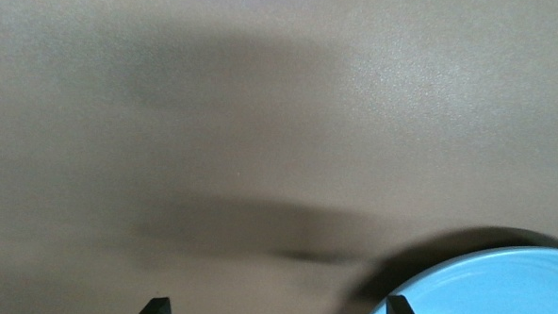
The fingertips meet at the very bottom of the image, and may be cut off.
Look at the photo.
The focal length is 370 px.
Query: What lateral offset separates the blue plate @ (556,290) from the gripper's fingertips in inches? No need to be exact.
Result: 6 inches right.
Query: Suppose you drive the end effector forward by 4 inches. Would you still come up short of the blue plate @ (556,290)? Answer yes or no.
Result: No.
